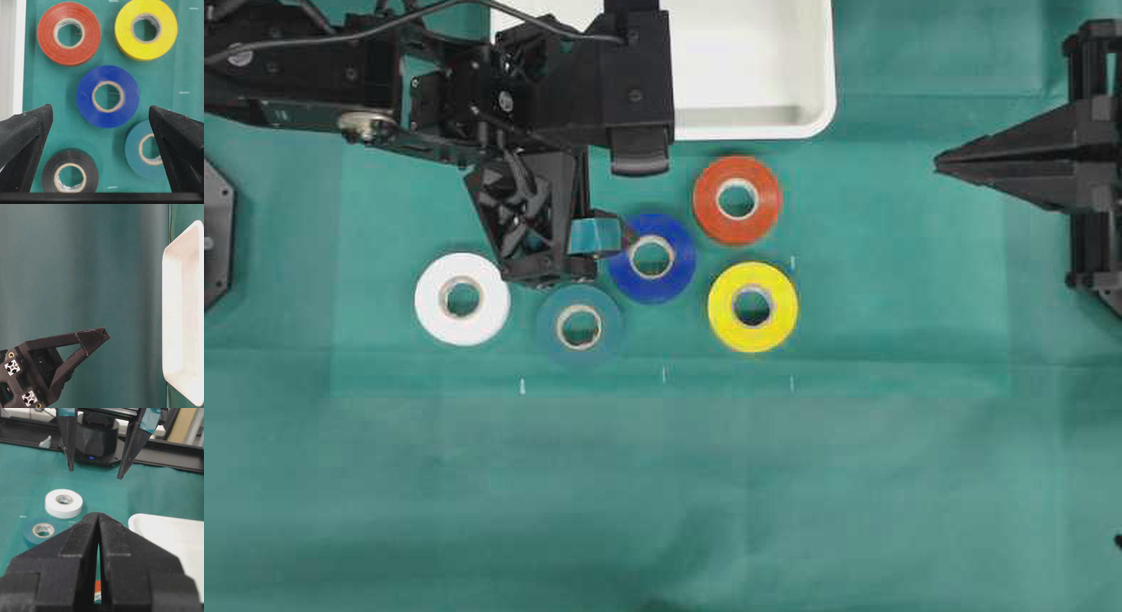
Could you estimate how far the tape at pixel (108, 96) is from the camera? 34.7 cm.
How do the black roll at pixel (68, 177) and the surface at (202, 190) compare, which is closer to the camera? The surface at (202, 190).
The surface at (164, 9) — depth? 33.1 cm.
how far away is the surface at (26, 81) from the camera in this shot 34.1 cm.
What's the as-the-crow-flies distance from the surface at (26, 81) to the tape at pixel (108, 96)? 10.7 cm.
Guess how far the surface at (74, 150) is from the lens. 32.7 cm.
